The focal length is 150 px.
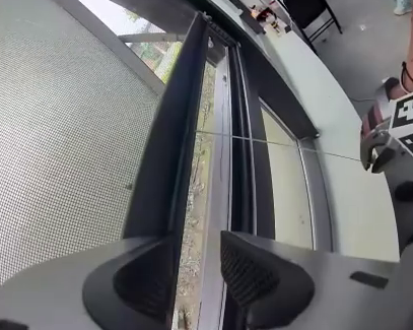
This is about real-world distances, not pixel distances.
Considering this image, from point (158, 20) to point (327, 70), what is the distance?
1087 millimetres

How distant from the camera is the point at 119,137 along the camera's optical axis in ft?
1.264

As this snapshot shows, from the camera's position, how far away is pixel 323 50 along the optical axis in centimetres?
116.2

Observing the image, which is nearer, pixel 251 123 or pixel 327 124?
pixel 251 123

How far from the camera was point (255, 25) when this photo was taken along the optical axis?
140.4cm

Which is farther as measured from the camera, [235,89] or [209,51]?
[209,51]

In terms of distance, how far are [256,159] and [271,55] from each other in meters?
1.562

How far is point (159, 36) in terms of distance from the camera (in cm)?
37.3

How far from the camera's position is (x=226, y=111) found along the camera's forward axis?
0.279 metres

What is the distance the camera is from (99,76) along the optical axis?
347mm

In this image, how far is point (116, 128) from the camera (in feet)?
1.251

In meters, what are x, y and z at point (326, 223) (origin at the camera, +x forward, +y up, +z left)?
(0.583, -0.271, -0.547)

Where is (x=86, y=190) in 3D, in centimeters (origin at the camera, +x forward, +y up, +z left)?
(29.2, -6.1, 27.3)

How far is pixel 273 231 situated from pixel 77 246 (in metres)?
0.392

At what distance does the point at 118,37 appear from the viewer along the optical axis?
353mm

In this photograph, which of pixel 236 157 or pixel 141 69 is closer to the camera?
pixel 236 157

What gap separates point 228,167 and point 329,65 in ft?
5.682
